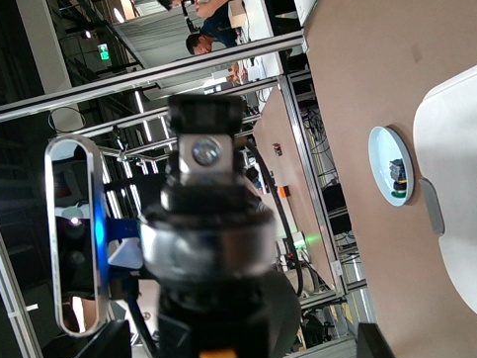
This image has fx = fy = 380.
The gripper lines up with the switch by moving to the left.
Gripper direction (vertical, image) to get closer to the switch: down.
